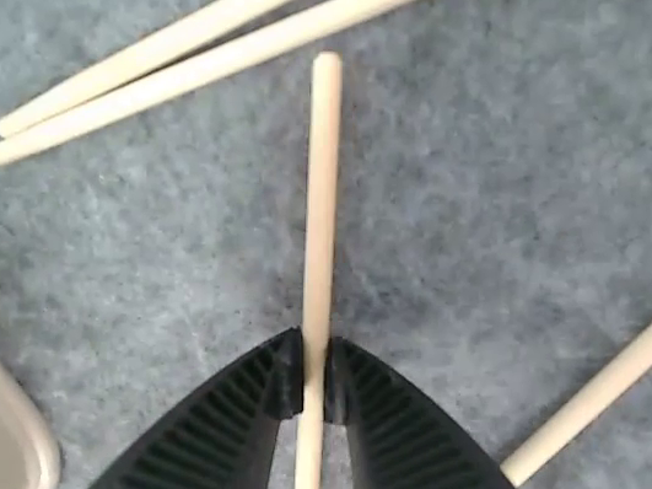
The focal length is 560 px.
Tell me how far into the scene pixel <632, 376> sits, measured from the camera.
About 4.5 in

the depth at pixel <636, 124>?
About 4.4 in

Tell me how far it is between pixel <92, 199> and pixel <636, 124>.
About 5.0 in

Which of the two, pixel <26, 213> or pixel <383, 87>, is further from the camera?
Pixel <26, 213>

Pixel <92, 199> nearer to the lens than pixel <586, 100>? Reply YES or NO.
NO

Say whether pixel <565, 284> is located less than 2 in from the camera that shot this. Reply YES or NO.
NO

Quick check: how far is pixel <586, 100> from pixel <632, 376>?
About 2.2 in

